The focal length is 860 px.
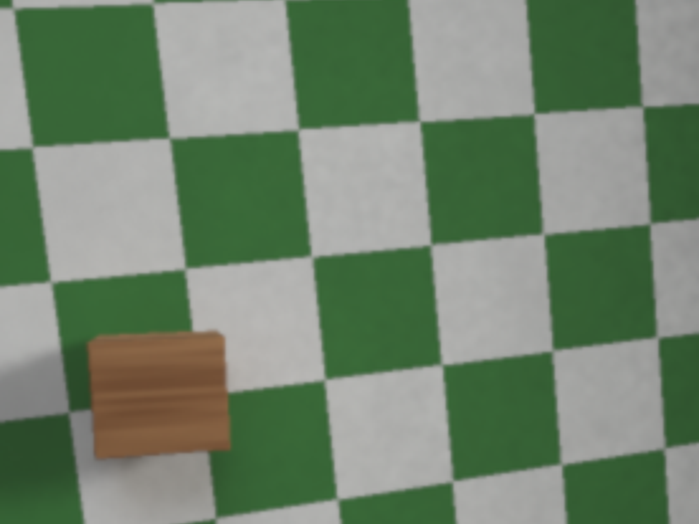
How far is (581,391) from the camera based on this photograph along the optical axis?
0.984ft

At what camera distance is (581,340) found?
300 millimetres

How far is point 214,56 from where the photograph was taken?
27.8cm

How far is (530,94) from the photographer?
299mm

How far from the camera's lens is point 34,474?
0.262 meters

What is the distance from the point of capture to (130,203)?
0.890ft

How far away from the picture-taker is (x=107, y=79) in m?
0.271

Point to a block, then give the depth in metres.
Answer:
[158,393], 0.233 metres

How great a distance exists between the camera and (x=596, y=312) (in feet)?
0.990
